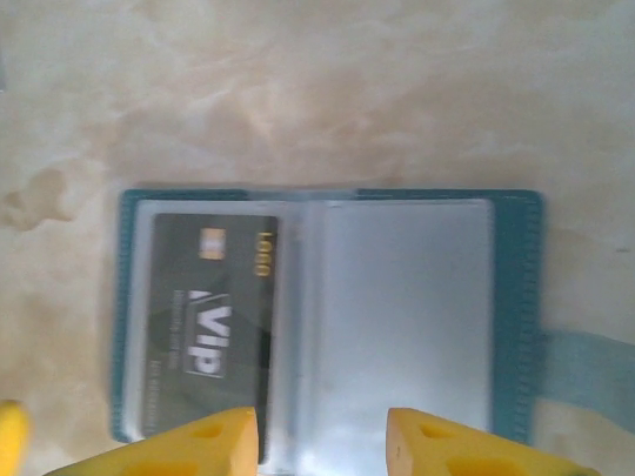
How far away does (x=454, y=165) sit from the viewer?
0.152 meters

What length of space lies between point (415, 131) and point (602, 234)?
0.066 metres

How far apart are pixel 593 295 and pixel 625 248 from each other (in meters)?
0.016

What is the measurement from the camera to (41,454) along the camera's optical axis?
0.209 m

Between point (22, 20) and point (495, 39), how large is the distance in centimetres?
22.1

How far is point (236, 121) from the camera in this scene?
0.598 ft

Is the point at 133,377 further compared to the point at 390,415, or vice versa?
the point at 133,377

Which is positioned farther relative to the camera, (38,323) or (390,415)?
(38,323)

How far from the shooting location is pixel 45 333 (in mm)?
212

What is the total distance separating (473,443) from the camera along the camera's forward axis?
73mm

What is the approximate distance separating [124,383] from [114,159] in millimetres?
96

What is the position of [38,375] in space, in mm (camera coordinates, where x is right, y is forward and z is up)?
(-130, 212, -64)

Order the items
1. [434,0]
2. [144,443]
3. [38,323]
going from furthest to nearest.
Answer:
1. [38,323]
2. [434,0]
3. [144,443]

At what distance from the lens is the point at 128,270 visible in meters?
0.184

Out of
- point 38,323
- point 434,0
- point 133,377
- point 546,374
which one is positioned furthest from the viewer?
point 38,323

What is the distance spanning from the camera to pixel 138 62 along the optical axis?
0.662 feet

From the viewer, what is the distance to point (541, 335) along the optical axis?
0.437ft

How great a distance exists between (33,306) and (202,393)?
108 millimetres

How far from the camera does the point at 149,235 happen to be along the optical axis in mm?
178

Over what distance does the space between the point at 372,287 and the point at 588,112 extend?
84 mm

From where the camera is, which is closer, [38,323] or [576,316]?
[576,316]

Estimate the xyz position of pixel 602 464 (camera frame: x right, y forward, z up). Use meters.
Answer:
(0.083, 0.131, -0.066)

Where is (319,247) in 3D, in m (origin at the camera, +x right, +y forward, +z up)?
(0.001, 0.155, -0.003)
